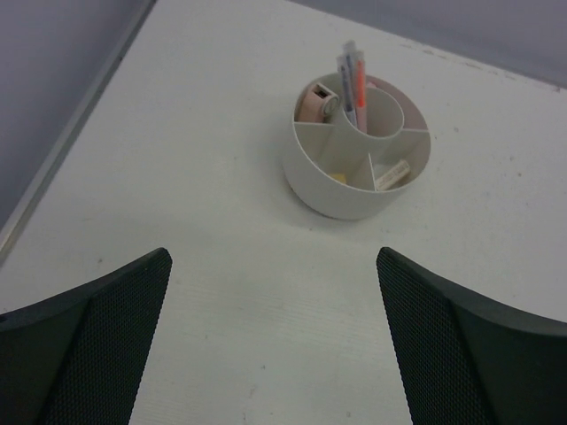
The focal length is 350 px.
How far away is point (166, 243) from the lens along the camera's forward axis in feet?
1.19

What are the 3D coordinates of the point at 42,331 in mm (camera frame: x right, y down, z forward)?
(-52, 25, 72)

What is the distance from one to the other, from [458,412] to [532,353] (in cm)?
3.4

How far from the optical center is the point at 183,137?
417 mm

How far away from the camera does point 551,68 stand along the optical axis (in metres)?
0.59

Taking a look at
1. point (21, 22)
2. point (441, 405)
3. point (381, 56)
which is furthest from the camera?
point (381, 56)

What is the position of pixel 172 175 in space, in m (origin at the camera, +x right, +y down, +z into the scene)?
(-0.134, -0.045, 0.394)

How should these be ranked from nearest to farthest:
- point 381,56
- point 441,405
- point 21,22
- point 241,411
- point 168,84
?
1. point 441,405
2. point 241,411
3. point 21,22
4. point 168,84
5. point 381,56

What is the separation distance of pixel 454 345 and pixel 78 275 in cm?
35.3

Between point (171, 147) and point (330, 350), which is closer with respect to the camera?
point (330, 350)

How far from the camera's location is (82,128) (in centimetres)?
40.2

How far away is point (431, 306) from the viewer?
0.10 meters

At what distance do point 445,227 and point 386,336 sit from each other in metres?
0.16

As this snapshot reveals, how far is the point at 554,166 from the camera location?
507 mm

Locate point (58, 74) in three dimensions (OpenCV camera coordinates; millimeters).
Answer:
(-271, -165, 400)

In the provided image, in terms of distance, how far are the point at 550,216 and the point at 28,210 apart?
2.100 ft

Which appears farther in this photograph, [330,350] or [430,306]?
[330,350]

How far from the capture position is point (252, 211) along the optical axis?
394 millimetres

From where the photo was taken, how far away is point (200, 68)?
18.22 inches

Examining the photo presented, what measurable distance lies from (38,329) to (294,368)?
30.0 cm

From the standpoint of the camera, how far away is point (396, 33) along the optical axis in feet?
1.86

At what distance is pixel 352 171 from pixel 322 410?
0.781 feet

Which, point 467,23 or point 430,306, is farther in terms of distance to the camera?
point 467,23
